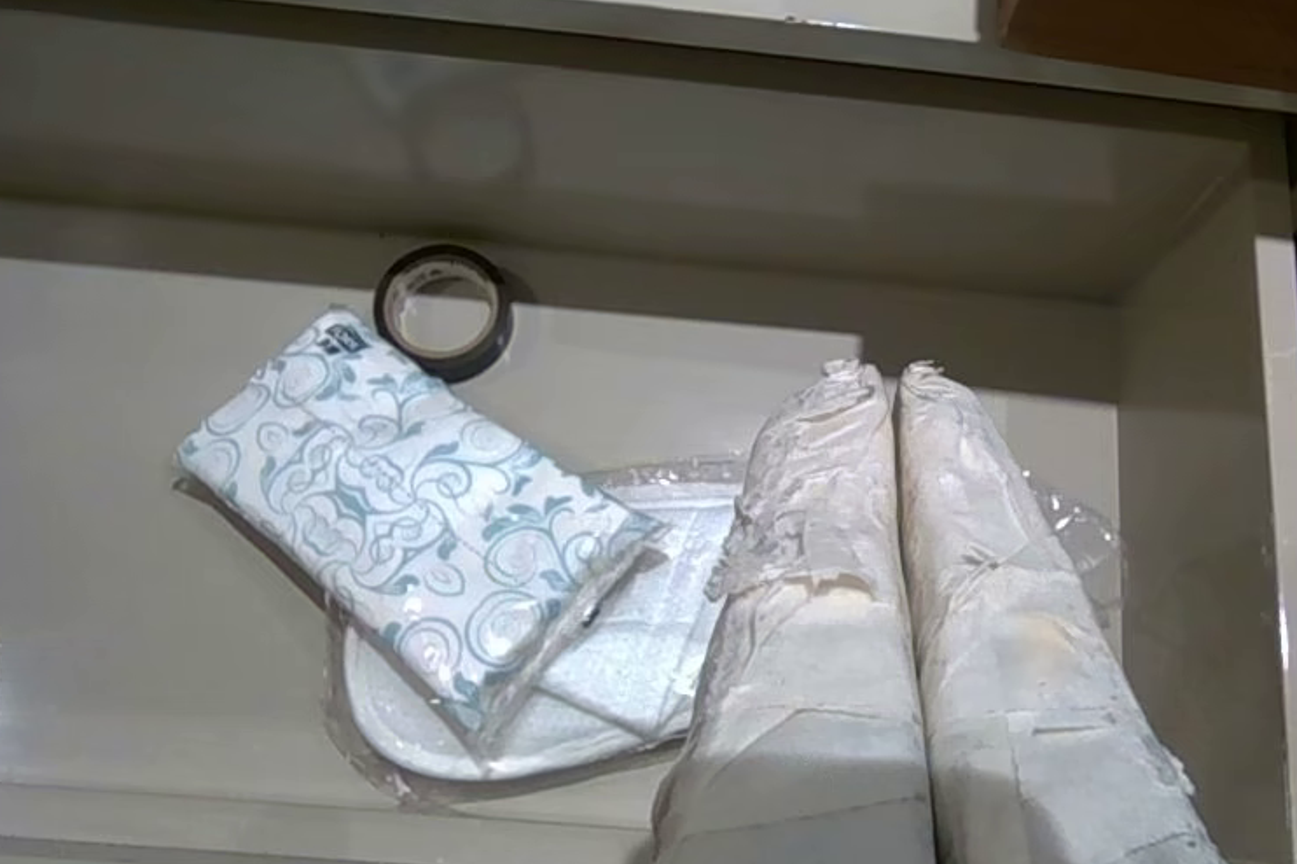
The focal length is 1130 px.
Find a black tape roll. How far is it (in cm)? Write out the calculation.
Pixel: (439, 263)
Endpoints: (395, 264), (501, 352)
Span in pixels = sqrt((501 - 395)^2 + (352 - 264)^2) = 138 px
True span ≈ 6.9 cm
Distance = focal length * true span / span in pixels = 1130 * 6.9 / 138 = 56.5 cm
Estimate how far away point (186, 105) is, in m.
0.450
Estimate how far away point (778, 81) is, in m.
0.406
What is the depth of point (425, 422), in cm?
47.6
